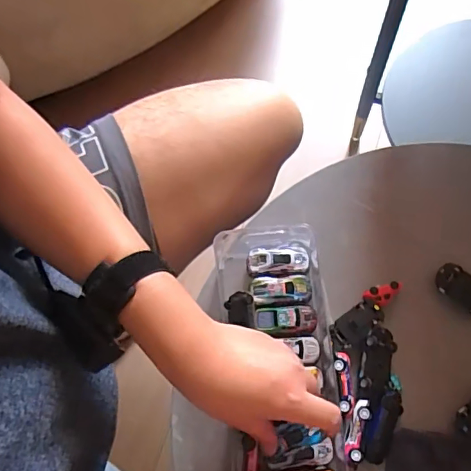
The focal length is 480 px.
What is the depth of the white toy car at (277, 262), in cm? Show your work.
Edges: (246, 262), (309, 259)
Physical size ≈ 6.6 cm
Apparent size = √((309 - 246)² + (262 - 259)²) = 63 px
Distance = focal length × physical size / apparent size = 480 × 6.6 / 63 = 50.3 cm
